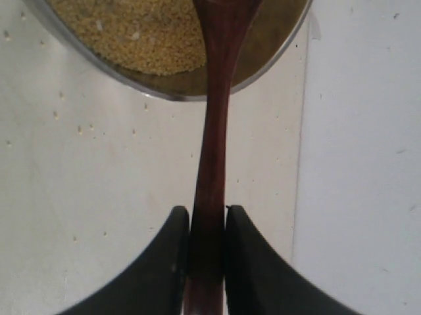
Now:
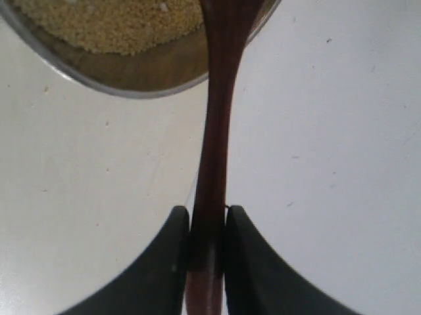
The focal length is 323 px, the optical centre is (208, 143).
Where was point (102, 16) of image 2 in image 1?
[164, 43]
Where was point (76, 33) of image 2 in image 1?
[147, 63]
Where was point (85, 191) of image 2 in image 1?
hidden
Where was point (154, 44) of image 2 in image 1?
hidden
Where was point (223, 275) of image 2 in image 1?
on the gripper
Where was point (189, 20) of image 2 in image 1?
hidden
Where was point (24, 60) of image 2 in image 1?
[120, 106]
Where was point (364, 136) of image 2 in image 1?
out of view
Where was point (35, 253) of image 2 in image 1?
hidden
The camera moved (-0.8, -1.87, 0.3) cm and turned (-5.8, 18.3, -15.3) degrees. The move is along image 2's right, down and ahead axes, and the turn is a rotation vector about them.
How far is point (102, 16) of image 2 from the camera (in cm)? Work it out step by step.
Same point in image 1: (164, 43)
Lens distortion: small
Without the rotation = (164, 43) rotated by (5.8, -18.3, 15.3) degrees = (85, -29)
Parallax in y = -29 - 16 = -45 px
Pixels from centre = -29 - 143 = -172 px
Depth = (focal length * move down - pixels from centre * move ahead) / parallax = (323 * (-1.87) - (-172) * 0.3) / (-45) = (-604.01 - (-51.6)) / (-45) = -552.41 / (-45) = 12.3 cm
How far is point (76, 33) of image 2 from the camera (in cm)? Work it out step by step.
Same point in image 1: (147, 63)
Lens distortion: small
Without the rotation = (147, 63) rotated by (5.8, -18.3, 15.3) degrees = (59, -14)
Parallax in y = -14 - 33 = -47 px
Pixels from centre = -14 - 143 = -157 px
Depth = (focal length * move down - pixels from centre * move ahead) / parallax = (323 * (-1.87) - (-157) * 0.3) / (-47) = (-604.01 - (-47.1)) / (-47) = -556.91 / (-47) = 11.8 cm
